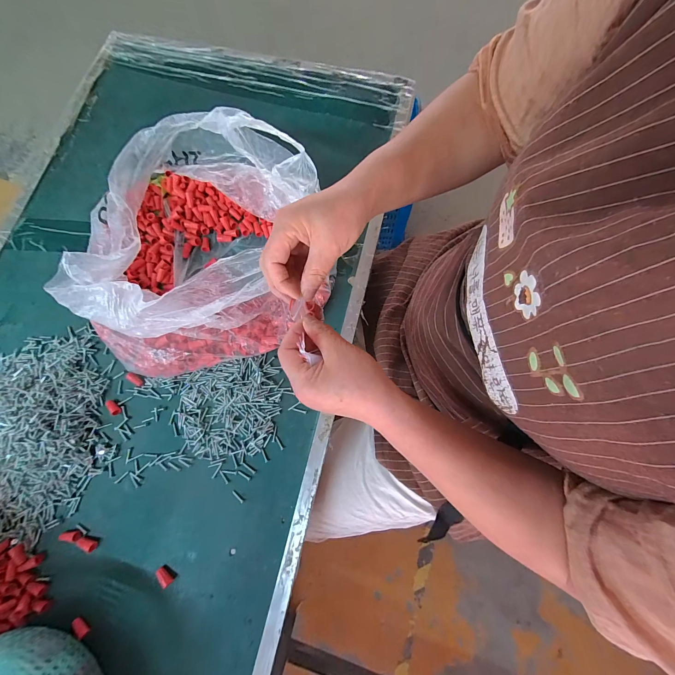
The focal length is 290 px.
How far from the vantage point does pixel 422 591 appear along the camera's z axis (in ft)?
3.247

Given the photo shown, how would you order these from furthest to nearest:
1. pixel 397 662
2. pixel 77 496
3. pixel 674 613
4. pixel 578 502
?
1. pixel 397 662
2. pixel 77 496
3. pixel 578 502
4. pixel 674 613

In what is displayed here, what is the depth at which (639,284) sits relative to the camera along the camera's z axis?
0.431 feet

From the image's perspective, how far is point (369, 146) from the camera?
51.4 cm

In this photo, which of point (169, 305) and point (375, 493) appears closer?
point (169, 305)

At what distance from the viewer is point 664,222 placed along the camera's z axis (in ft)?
0.411

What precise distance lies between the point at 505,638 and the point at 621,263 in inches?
52.44

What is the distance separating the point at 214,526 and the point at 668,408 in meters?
0.451

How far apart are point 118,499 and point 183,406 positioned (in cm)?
14.0

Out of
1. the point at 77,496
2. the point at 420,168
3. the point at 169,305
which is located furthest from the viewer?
the point at 77,496

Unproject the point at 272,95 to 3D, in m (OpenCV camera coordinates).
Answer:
(-0.118, -0.443, 0.534)

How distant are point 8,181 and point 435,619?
2.729 m

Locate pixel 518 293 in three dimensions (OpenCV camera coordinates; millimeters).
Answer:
(129, -32, 208)

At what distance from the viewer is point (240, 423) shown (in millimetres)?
402

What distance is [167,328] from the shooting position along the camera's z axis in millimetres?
329

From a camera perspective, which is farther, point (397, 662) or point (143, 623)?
point (397, 662)

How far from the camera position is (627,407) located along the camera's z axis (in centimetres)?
14.8

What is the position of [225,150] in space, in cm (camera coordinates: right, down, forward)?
(-17.7, -29.5, 46.1)

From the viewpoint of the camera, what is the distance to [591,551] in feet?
0.668

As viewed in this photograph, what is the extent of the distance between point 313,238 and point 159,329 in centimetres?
20.7

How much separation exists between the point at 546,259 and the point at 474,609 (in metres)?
1.283

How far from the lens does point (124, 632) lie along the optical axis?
1.157ft
